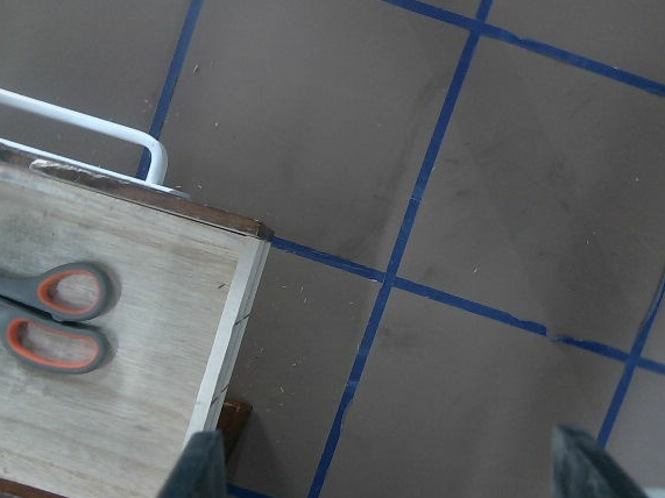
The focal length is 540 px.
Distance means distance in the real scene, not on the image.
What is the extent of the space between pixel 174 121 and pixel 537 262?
0.352 m

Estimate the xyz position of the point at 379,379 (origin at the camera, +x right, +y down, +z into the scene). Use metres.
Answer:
(0.043, 0.122, 0.502)

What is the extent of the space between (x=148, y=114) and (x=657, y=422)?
0.547 m

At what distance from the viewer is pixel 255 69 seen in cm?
48.2

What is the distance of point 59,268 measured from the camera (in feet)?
1.224

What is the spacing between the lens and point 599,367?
0.494m

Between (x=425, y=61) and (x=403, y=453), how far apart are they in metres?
0.360

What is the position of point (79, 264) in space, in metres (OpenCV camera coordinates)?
(-0.173, 0.011, 0.374)

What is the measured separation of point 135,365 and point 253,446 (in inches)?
6.95

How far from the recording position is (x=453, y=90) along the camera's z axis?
47.8 cm

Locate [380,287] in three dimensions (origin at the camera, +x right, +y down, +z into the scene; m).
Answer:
(0.044, 0.036, 0.495)

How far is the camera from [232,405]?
19.57 inches

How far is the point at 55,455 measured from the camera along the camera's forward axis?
1.252 feet

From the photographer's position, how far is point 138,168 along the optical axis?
49.4 cm

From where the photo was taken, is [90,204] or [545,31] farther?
[545,31]

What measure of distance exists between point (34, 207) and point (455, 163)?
0.339 metres

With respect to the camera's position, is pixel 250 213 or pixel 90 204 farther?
pixel 250 213

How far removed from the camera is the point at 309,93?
48.2 centimetres

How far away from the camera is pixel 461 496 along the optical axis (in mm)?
508

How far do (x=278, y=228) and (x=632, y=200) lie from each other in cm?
32.0
